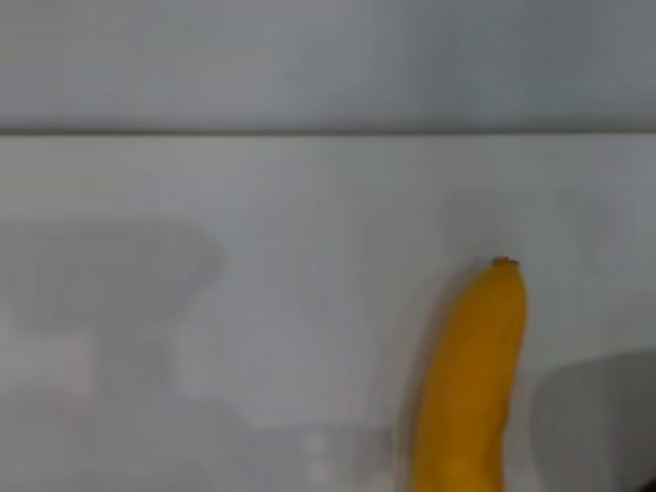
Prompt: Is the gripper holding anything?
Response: No, nothing can be seen in the gripper's grasp.

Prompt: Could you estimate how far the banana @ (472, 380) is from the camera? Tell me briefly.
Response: 295 mm or so.

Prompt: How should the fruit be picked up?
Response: Grip it gently around the middle so that it doesn't bruise.

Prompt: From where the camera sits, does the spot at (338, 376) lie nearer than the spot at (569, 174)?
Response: Yep

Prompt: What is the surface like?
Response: It is a smooth, plain, pale grey or white surface with soft shadows on it.

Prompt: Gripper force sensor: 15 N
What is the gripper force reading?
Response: The gripper force sensor reads 15 N.

